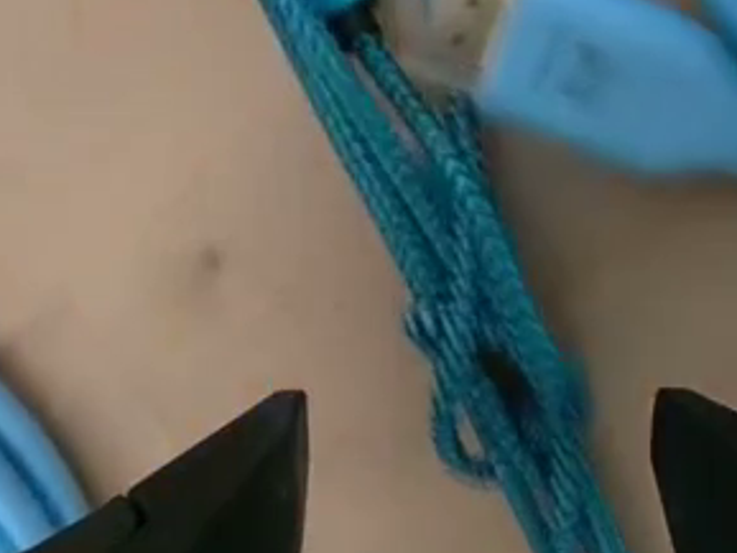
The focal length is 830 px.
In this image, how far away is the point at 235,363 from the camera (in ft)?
0.442

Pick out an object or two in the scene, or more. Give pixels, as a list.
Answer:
- thin teal braided cable [460, 266]
- light blue cable [473, 11]

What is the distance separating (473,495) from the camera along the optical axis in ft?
0.421

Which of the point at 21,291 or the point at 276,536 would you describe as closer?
the point at 276,536

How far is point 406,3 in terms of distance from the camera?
0.115 m

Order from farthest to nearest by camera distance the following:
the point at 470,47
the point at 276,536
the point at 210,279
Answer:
1. the point at 210,279
2. the point at 470,47
3. the point at 276,536

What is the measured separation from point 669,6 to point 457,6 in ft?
0.091

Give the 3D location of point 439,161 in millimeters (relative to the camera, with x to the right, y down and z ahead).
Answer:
(10, -16, 116)

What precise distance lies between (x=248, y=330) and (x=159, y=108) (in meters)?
0.037

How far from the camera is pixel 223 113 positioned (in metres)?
0.126

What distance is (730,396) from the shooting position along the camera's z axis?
11.4 centimetres

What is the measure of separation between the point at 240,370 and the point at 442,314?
0.118 feet

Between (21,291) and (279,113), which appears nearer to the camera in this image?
(279,113)

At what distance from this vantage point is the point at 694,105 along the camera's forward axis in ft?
0.326

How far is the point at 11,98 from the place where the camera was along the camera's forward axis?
0.445 ft

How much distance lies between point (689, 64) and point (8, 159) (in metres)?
0.106

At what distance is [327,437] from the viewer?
0.437 feet

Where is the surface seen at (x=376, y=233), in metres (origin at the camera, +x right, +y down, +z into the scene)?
(0.001, -0.006, 0.123)
